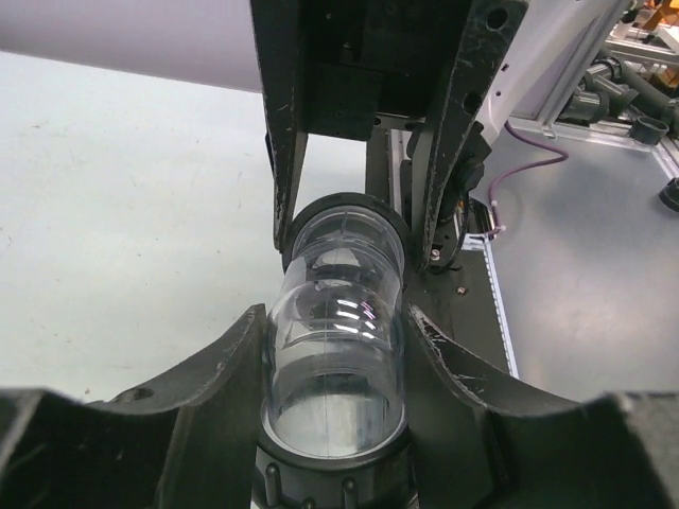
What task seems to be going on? Two grippers seem to be handing over or pulling at a clear container with dark ends.
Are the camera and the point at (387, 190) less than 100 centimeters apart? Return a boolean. true
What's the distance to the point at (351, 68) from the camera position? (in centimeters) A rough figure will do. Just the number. 19
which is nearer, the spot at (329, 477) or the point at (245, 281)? spot at (329, 477)
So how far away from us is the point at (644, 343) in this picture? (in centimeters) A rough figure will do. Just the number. 48
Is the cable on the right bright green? No, it's purple.
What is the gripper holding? It is holding a clear, cylindrical container with a dark ribbed end.
